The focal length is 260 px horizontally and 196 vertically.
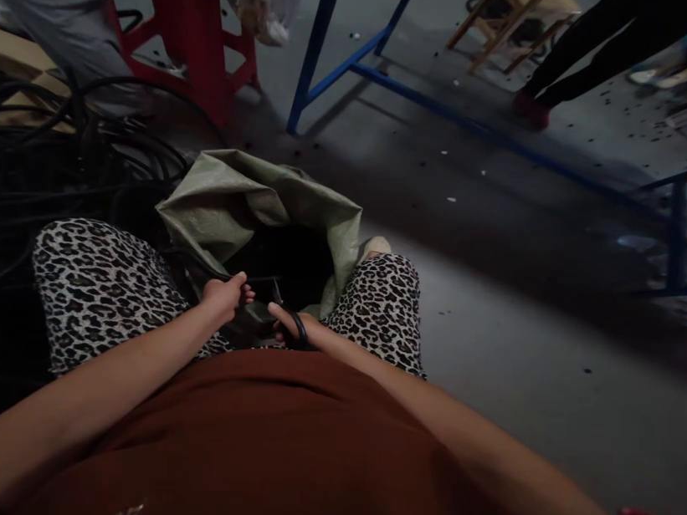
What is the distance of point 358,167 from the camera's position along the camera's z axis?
108.3 centimetres

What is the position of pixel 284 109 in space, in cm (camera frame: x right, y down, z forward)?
(-24.2, -78.6, 107.1)

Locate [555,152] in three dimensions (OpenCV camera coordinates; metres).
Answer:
(1.014, -0.682, 1.577)

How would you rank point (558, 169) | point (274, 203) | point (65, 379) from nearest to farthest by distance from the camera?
point (65, 379) < point (274, 203) < point (558, 169)

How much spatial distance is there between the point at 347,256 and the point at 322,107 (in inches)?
39.09

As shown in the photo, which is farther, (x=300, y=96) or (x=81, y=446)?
(x=300, y=96)

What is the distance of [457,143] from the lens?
1342 millimetres

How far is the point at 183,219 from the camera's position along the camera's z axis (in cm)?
46.6

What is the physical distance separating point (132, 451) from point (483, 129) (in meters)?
1.776

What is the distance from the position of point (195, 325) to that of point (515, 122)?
185.1 cm

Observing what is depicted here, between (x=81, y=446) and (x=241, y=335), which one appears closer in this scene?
(x=81, y=446)

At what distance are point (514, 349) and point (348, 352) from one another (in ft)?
3.001

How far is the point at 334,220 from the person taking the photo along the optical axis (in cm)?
59.2

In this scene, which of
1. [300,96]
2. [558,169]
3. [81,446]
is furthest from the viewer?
[558,169]

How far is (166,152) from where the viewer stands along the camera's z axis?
0.786 m

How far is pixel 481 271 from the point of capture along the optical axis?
120.1cm

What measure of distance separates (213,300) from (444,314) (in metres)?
0.860

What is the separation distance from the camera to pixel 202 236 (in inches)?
20.09

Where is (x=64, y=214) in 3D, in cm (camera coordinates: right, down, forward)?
(-59.1, -12.4, 46.6)

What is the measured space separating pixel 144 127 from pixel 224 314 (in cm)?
94.6

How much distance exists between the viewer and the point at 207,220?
1.663ft

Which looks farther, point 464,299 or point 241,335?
point 464,299

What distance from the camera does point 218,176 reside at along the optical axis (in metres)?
0.422
